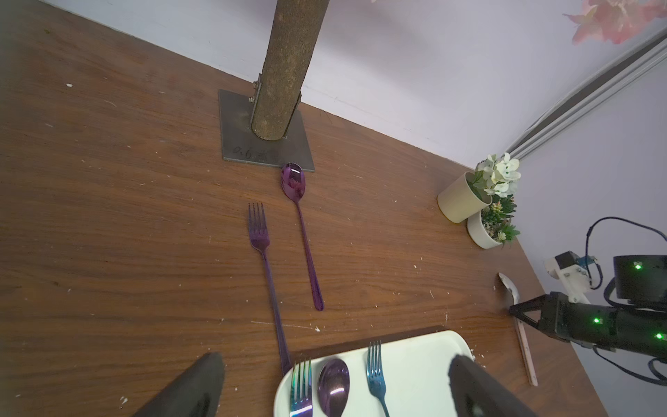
Which is closer to the hand's fingertips, the white tray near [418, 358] or the spoon near [334, 375]? Answer: The spoon
In the end effector's frame, what displacement reaches the blue fork near [302, 371], in centimeters? Answer: 3.5 centimeters to the left, 16.0 centimeters down, 10.1 centimeters forward
